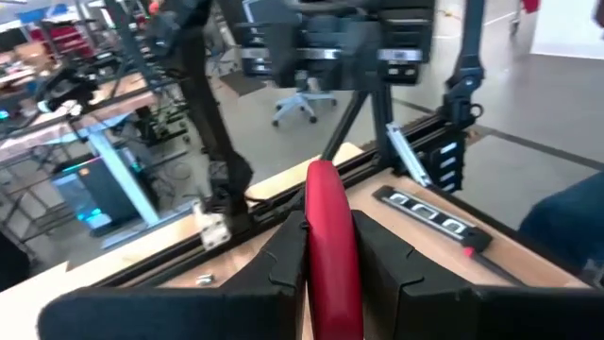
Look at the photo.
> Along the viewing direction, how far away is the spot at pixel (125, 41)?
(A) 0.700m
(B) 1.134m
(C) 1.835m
C
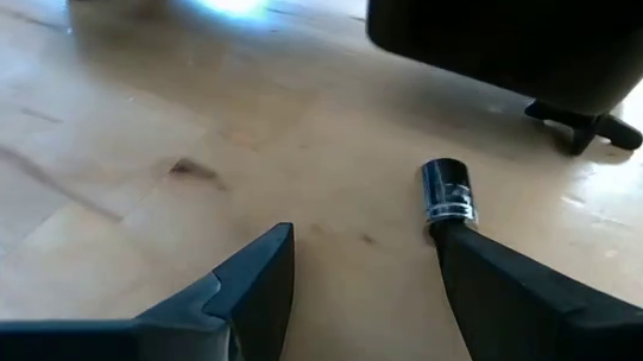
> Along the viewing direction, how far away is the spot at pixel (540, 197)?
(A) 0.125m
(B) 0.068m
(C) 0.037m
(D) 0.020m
A
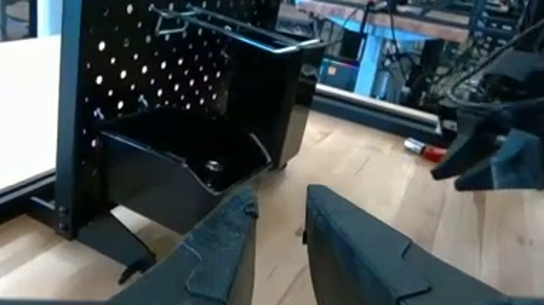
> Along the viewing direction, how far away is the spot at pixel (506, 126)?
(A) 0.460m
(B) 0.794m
A
